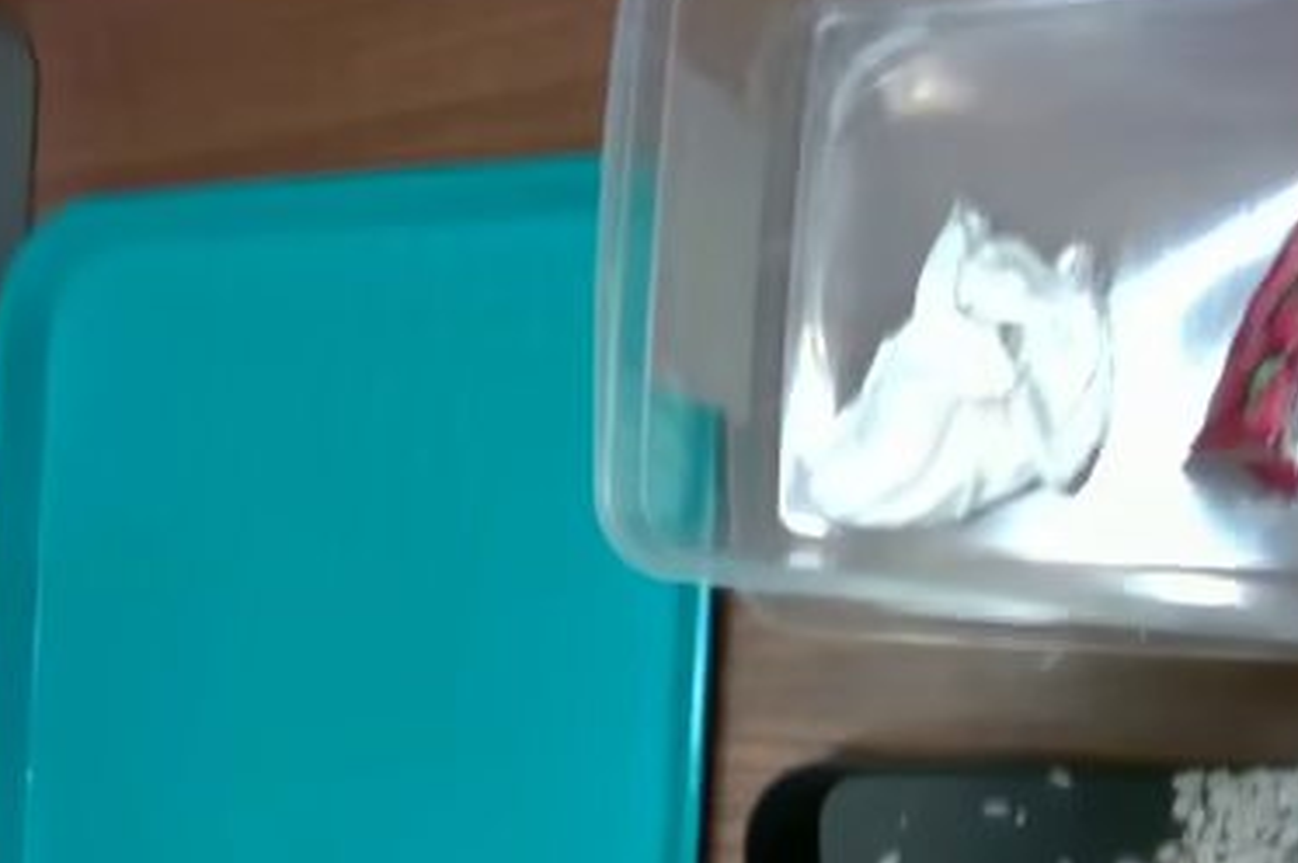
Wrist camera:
Q: Because of the white tissue, which side of the frame is the safe lane, left or right?
A: Left
Q: Suppose the white tissue and a cup placed at the exact middle of the image trade positions. Which way does the cup travel, right or left?
A: Right
